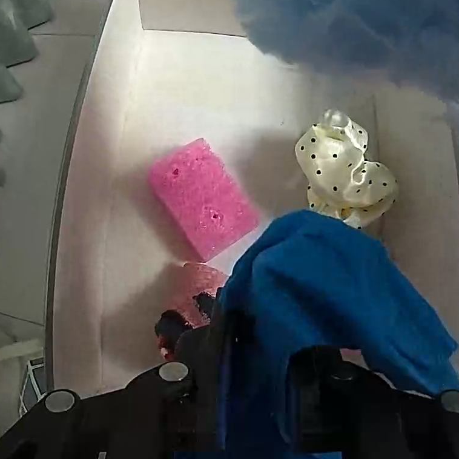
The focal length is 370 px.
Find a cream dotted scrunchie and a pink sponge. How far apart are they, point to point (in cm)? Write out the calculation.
Cream dotted scrunchie: at (346, 172), depth ~ 21.0 cm
Pink sponge: at (201, 199), depth ~ 22.8 cm
Gap across the image ~ 8.8 cm
Depth gap = 22.8 - 21.0 = 1.8 cm
Distance = sqrt(gap across the image**2 + depth gap**2) = sqrt(8.8**2 + 1.8**2) = 9.0 cm
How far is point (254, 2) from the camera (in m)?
0.07
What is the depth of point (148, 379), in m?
0.07
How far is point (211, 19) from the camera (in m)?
0.26
